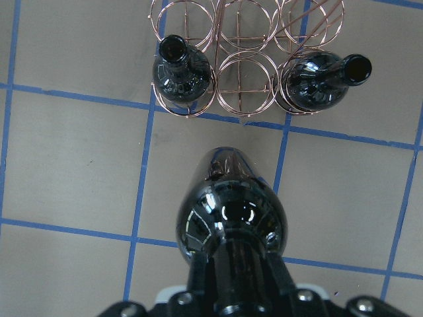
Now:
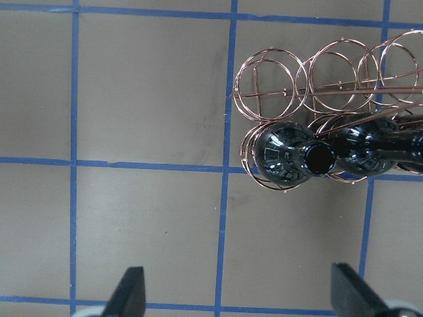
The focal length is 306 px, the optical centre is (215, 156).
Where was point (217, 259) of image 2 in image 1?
[137, 192]
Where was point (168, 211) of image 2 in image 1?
[95, 141]
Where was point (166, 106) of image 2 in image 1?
[100, 42]
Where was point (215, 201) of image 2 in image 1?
[140, 136]
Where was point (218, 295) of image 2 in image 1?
[136, 226]
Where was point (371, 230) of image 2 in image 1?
[283, 178]
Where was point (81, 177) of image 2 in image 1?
[16, 101]
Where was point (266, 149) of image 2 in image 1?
[158, 67]
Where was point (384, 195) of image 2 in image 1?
[297, 146]
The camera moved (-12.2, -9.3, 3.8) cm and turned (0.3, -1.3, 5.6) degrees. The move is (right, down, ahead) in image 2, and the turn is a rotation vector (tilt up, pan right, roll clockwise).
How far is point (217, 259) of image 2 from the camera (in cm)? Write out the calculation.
Match in image 1: (137, 192)
Lens distortion: small
With the camera's turn undone = (137, 192) rotated by (-0.3, 1.3, -5.6) degrees = (148, 200)
Disparity in x = 148 − 217 = -69 px
Pixels from centre = 148 − 215 = -67 px
Depth = (focal length × move right − pixels from centre × move ahead) ÷ disparity = (306 × (-12.2) − (-67) × 3.8) ÷ (-69) = (-3733.2 − (-254.6)) ÷ (-69) = -3478.6 ÷ (-69) = 50.4 cm
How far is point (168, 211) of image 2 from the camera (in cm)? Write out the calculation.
Match in image 1: (95, 141)
Lens distortion: small
With the camera's turn undone = (95, 141) rotated by (-0.3, 1.3, -5.6) degrees = (102, 154)
Disparity in x = 102 − 168 = -66 px
Pixels from centre = 102 − 215 = -113 px
Depth = (focal length × move right − pixels from centre × move ahead) ÷ disparity = (306 × (-12.2) − (-113) × 3.8) ÷ (-66) = (-3733.2 − (-429.4)) ÷ (-66) = -3303.8 ÷ (-66) = 50.1 cm
